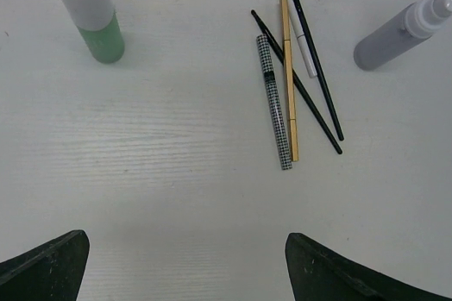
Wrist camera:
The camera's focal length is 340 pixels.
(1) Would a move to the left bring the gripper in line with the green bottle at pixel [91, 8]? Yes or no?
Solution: yes
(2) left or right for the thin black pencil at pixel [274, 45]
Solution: right
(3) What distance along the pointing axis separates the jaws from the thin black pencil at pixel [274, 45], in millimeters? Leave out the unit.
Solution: 233
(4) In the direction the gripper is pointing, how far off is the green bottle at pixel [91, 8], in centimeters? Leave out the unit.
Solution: 14.1
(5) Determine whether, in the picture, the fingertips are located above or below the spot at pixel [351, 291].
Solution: above
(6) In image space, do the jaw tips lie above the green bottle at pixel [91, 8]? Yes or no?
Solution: no
